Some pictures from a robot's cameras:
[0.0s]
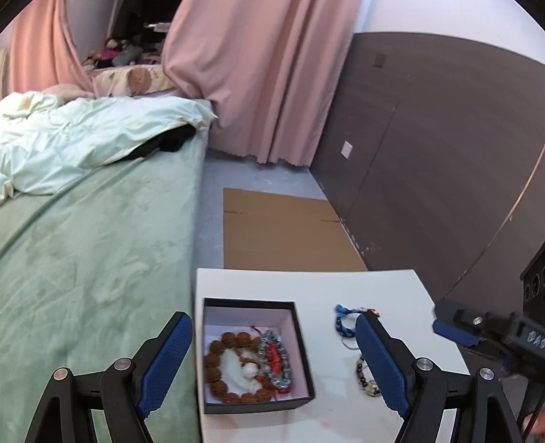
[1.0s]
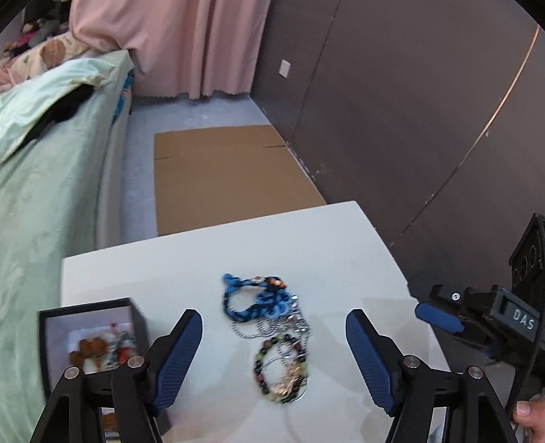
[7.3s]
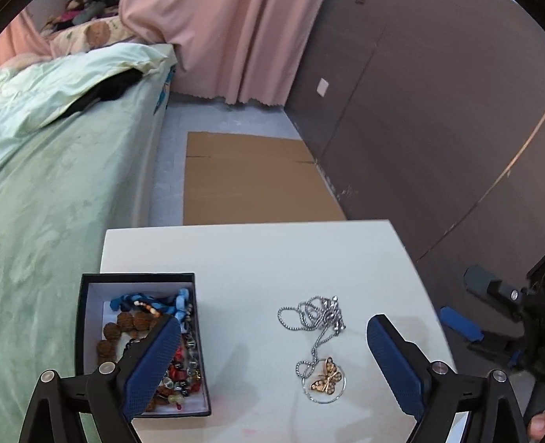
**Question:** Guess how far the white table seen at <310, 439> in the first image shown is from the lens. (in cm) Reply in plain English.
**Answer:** The white table seen at <310, 439> in the first image shown sits 17.9 cm from the camera.

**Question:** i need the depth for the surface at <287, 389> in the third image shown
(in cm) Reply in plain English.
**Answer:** The range from the camera to the surface at <287, 389> in the third image shown is 19.3 cm.

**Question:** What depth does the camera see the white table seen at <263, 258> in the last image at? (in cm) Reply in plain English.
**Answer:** From the lens, the white table seen at <263, 258> in the last image is about 28.6 cm away.

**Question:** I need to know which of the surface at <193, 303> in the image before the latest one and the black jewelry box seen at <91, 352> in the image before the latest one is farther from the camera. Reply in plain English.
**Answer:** Of the pair the surface at <193, 303> in the image before the latest one and the black jewelry box seen at <91, 352> in the image before the latest one, the one farther out is the surface at <193, 303> in the image before the latest one.

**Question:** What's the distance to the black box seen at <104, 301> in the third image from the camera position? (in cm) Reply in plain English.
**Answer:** The distance from the camera to the black box seen at <104, 301> in the third image is 18.8 cm.

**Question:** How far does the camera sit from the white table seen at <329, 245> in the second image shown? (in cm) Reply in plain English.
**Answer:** Seen from the camera, the white table seen at <329, 245> in the second image shown lies at a depth of 31.7 cm.

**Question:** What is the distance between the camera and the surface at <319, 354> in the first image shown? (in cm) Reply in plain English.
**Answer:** The distance between the lens and the surface at <319, 354> in the first image shown is 27.4 cm.

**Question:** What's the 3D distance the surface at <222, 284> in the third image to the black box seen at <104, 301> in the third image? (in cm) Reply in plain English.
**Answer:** The direct distance between the surface at <222, 284> in the third image and the black box seen at <104, 301> in the third image works out to 13.0 cm.

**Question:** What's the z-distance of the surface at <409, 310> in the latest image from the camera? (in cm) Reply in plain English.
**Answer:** From the lens, the surface at <409, 310> in the latest image is about 28.7 cm away.

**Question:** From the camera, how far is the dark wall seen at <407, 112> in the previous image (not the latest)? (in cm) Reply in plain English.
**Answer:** The dark wall seen at <407, 112> in the previous image (not the latest) appears at a camera distance of 58.1 cm.

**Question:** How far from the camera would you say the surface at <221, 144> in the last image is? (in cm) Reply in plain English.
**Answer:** The range from the camera to the surface at <221, 144> in the last image is 119.6 cm.

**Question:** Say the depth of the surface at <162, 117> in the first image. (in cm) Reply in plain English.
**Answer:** The surface at <162, 117> in the first image has a depth from the camera of 63.6 cm.

